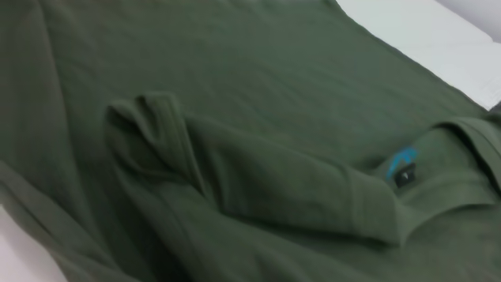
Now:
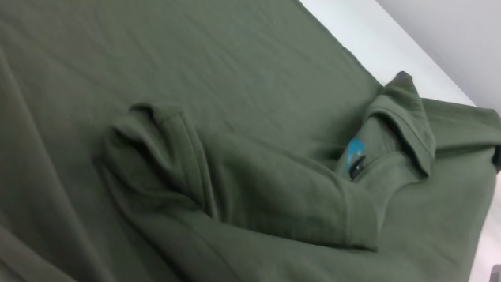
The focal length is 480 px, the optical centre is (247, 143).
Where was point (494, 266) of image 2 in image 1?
out of view
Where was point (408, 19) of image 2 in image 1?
out of view
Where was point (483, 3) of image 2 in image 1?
out of view
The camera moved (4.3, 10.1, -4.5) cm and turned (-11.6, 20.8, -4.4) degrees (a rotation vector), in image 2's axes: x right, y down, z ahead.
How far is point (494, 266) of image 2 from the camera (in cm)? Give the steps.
Match in image 1: out of view, so can't triangulate
Depth ≈ 47.0 cm
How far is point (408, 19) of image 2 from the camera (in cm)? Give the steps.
Match in image 1: out of view, so can't triangulate
Depth ≈ 91.0 cm
